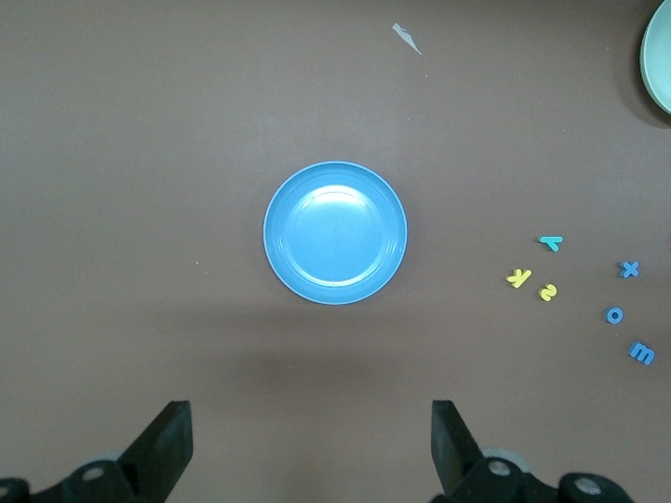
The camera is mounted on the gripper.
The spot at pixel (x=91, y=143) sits five hundred fifty millimetres from the camera.
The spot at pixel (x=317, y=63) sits five hundred fifty-nine millimetres from the camera.
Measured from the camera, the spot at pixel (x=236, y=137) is five hundred sixty-two millimetres away.
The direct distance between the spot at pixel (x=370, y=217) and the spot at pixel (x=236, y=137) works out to two hundred seventeen millimetres.
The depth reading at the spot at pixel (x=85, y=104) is five hundred forty-five millimetres.
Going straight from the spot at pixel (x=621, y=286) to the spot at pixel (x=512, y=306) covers one hundred seventy-six millimetres.
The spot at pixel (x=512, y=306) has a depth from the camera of six hundred twelve millimetres.
